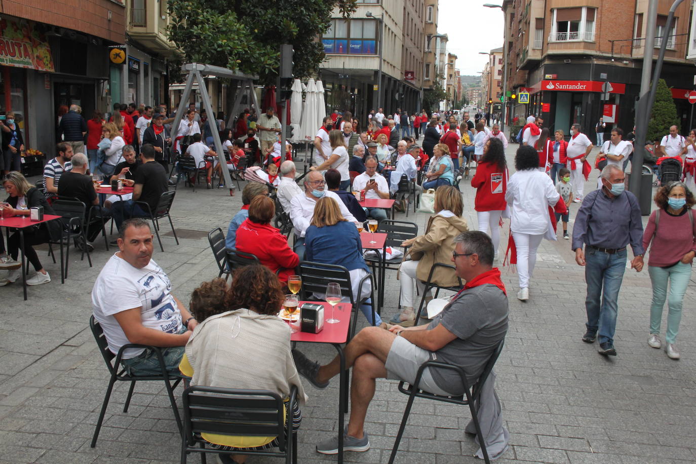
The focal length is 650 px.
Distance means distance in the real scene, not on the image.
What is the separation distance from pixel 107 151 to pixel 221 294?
410 inches

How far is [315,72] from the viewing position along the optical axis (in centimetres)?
2252

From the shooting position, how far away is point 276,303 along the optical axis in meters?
3.51

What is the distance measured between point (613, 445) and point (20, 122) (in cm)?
1537

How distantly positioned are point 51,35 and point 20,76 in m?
1.36

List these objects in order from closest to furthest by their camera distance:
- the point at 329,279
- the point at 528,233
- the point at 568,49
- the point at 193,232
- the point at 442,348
1. the point at 442,348
2. the point at 329,279
3. the point at 528,233
4. the point at 193,232
5. the point at 568,49

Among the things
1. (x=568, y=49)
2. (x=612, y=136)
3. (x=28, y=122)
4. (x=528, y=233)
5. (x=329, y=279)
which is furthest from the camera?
(x=568, y=49)

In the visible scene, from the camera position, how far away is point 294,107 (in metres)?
18.9

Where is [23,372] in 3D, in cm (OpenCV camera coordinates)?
(-258, 112, 513)

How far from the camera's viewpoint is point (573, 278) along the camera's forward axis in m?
8.88

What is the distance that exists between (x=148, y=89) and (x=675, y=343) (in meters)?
24.8

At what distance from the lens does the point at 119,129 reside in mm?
14430

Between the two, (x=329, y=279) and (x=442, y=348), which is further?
(x=329, y=279)

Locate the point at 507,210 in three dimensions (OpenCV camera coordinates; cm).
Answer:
(220, -29, 892)

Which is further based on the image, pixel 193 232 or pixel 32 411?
pixel 193 232

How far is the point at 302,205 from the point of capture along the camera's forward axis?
7641 millimetres

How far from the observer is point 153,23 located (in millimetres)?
23172

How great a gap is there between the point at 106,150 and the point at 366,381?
10442 millimetres

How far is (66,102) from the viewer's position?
1894cm

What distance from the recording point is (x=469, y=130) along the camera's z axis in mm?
22203

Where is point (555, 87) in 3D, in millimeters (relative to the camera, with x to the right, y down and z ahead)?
(12903, -8974, 40031)

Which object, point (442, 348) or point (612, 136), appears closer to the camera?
point (442, 348)

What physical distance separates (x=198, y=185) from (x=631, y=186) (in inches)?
392
